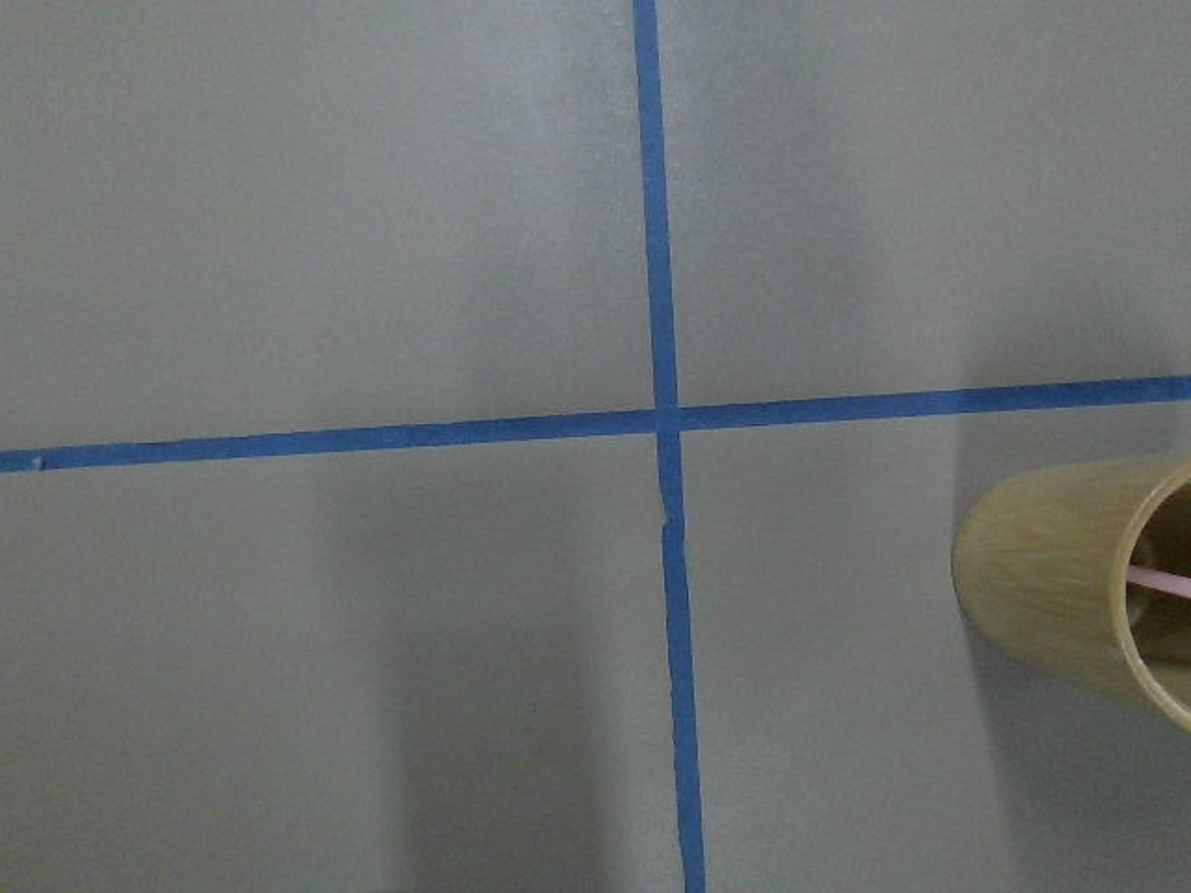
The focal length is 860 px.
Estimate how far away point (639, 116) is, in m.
0.378
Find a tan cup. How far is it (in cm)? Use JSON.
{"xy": [1048, 544], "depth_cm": 27.2}
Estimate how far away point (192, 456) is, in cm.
38.5
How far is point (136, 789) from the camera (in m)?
0.379
